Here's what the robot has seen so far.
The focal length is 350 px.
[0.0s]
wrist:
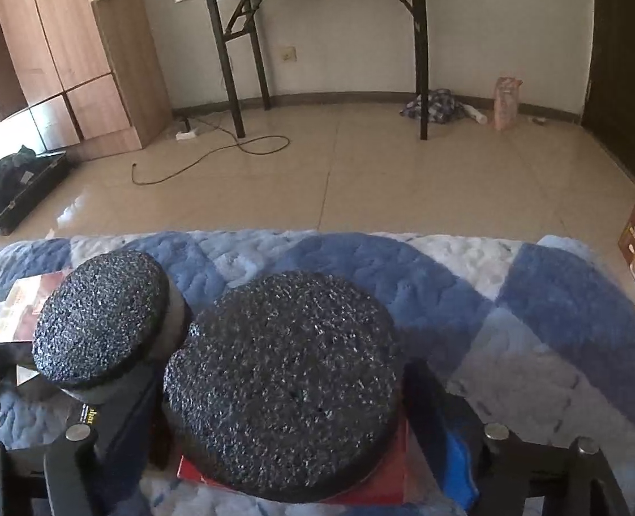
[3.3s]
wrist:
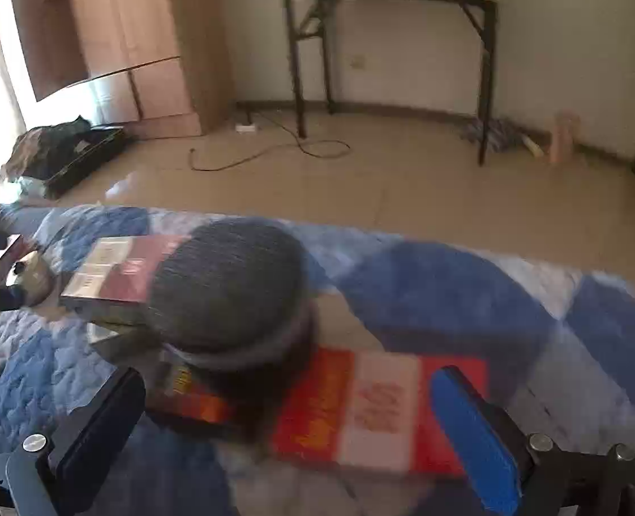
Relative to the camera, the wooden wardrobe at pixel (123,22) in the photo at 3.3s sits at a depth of 51.5 in.
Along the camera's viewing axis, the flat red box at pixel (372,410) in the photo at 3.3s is 5.9 in out.
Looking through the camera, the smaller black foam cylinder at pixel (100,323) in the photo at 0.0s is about 4.9 in away.
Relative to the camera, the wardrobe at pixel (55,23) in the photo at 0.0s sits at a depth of 42.0 in.
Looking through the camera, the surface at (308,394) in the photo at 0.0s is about 3.5 in away.
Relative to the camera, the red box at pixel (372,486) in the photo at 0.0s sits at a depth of 4.5 in.
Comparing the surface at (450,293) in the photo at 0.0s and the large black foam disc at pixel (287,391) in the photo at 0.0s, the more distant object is the surface at (450,293) in the photo at 0.0s.
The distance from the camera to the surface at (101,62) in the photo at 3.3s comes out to 58.4 in.
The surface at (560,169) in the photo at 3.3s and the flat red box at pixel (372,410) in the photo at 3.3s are 69.4 in apart.
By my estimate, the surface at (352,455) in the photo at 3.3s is 5.3 in from the camera.
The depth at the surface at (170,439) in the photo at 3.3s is 6.7 in.
